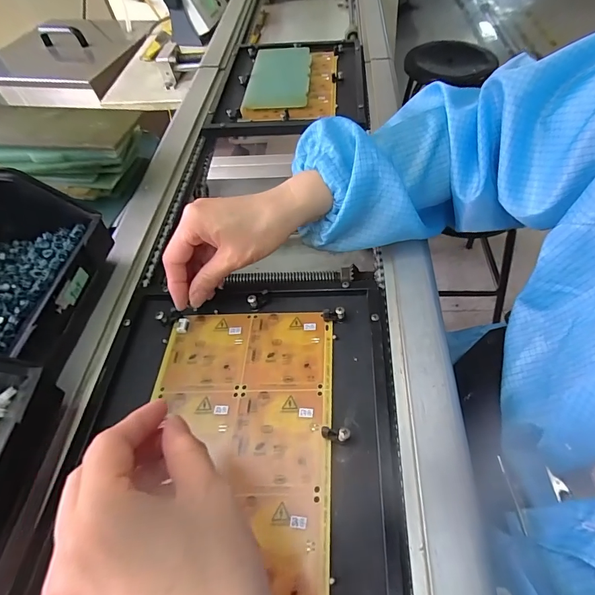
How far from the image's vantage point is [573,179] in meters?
0.244

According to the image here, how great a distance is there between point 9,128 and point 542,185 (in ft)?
1.803

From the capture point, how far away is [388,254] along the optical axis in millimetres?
374

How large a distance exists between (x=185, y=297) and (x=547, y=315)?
11.94 inches

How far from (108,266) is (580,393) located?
16.15 inches

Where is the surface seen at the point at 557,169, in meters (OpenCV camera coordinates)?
(0.192, -0.095, 0.253)

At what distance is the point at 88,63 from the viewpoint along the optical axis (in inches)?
45.65

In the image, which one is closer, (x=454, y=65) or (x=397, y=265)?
(x=397, y=265)

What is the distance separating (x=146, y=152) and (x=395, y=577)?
530 millimetres

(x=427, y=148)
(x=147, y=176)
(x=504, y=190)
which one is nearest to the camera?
(x=504, y=190)

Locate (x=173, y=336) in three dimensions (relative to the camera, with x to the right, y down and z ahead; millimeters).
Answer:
(-106, 32, 358)

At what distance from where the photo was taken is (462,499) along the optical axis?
252mm

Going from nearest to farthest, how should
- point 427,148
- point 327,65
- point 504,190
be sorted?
1. point 504,190
2. point 427,148
3. point 327,65

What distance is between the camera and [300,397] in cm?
31.1

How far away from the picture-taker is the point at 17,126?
1.477 ft

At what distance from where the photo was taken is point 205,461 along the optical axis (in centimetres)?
21.1

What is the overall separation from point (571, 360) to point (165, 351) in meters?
0.319

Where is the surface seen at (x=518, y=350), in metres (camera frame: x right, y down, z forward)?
(0.187, 0.044, 0.308)

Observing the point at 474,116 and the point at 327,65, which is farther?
the point at 327,65

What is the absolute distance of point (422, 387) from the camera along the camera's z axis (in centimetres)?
29.2

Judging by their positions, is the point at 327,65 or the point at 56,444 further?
the point at 327,65

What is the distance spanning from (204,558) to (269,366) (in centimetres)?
16.8

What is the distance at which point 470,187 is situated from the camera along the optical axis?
319 millimetres
